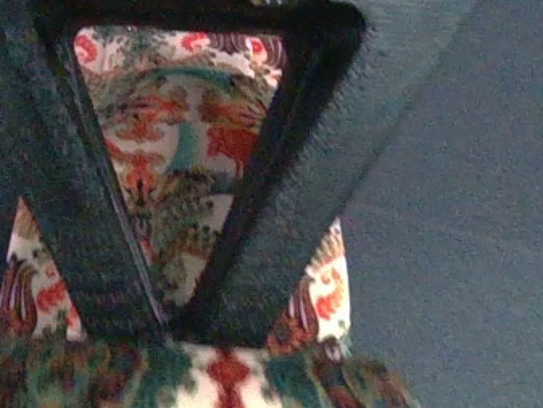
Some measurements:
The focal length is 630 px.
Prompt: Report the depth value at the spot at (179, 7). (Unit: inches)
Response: 2.8 in

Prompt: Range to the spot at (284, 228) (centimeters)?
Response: 8.3 cm

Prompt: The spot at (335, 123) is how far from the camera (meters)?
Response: 0.076 m

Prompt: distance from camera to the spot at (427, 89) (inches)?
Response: 6.5 in

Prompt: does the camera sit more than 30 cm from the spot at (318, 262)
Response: no

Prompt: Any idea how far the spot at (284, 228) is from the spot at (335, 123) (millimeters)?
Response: 15 mm

